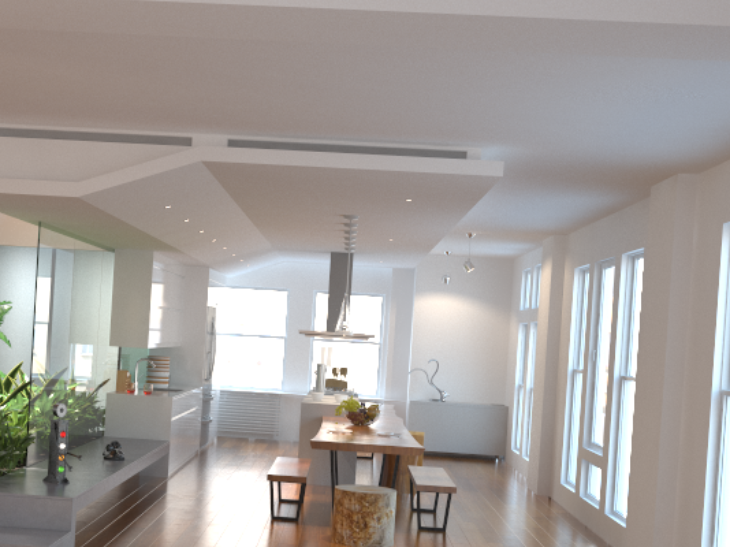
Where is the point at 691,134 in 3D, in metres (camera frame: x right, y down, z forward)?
(1.72, -0.73, 6.67)

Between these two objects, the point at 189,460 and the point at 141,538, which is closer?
the point at 141,538

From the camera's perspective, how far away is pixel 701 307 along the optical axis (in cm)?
774

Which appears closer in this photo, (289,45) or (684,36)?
(684,36)

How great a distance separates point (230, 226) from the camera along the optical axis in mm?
11026

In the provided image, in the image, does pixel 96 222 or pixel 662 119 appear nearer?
pixel 662 119

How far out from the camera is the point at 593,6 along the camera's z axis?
13.7 ft

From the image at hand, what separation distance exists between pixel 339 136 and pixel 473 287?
31.5 feet

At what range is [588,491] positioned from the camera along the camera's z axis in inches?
435

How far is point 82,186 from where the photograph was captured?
7.27m

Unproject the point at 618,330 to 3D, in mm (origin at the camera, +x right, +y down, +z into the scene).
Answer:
(2062, 471, 10086)

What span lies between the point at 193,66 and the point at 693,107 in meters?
2.37

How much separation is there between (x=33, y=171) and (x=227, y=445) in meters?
8.90

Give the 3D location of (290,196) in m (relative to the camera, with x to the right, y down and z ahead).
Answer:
(-0.55, -0.56, 8.93)

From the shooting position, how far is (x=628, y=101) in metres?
5.89

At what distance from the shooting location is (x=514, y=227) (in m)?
12.3

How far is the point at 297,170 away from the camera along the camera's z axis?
7.50 meters

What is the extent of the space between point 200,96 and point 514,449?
407 inches

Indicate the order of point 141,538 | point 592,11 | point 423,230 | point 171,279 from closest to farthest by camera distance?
point 592,11 → point 141,538 → point 423,230 → point 171,279

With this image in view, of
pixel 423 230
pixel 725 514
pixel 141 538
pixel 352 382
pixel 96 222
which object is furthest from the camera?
pixel 352 382

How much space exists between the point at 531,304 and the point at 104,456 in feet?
21.4

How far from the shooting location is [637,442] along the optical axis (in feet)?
28.2

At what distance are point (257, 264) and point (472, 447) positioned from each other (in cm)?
376
